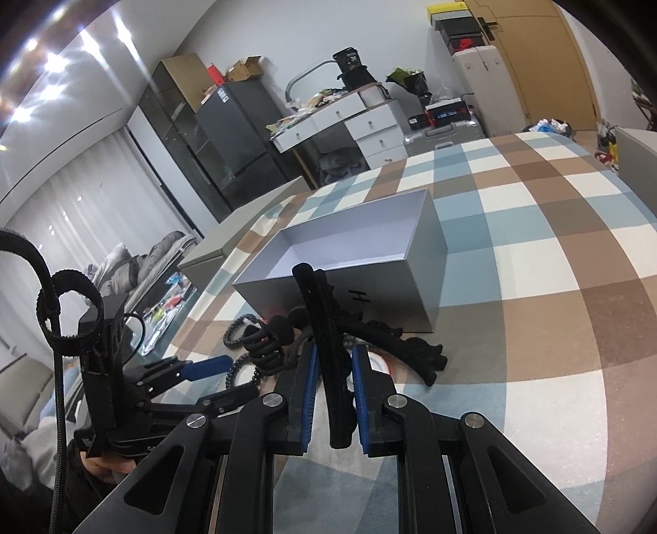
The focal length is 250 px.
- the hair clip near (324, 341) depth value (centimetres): 10.7
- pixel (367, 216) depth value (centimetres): 23.6
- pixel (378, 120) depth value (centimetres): 139.3
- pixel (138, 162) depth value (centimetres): 237.4
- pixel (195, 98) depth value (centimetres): 165.0
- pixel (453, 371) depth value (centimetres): 13.6
